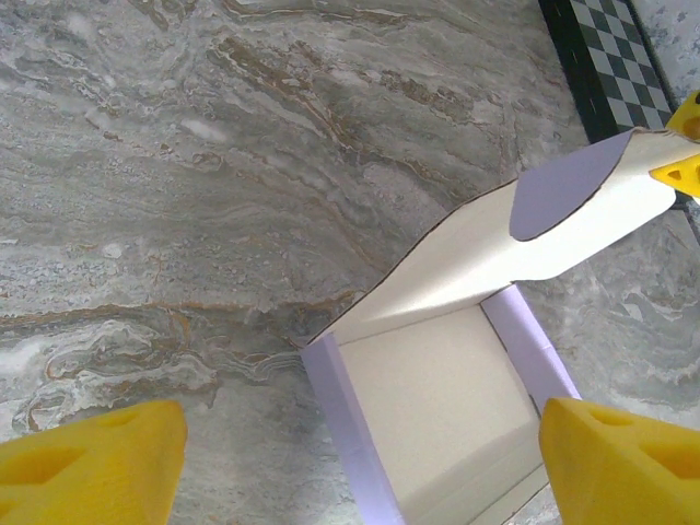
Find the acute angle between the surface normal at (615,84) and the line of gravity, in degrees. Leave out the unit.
0
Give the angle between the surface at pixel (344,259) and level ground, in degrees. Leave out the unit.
0
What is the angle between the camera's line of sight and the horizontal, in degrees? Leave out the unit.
58
